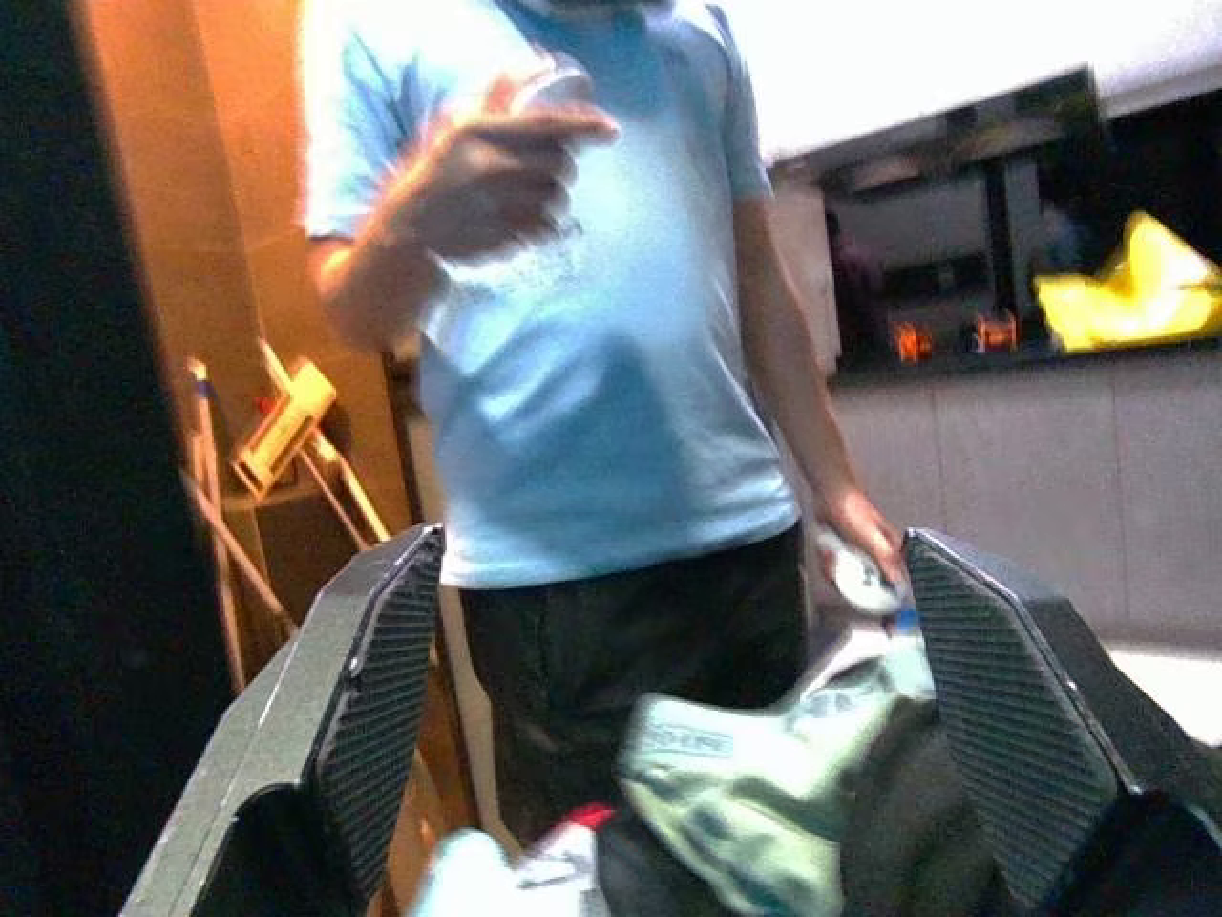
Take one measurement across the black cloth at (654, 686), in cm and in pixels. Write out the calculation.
Physical size ≈ 30.4 cm
Edge pixels: (494, 717), (803, 658)
Apparent size = √((803 − 494)² + (717 − 658)²) = 315 px
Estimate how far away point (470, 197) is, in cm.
47.5
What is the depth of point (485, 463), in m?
0.661
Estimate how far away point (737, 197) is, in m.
0.788
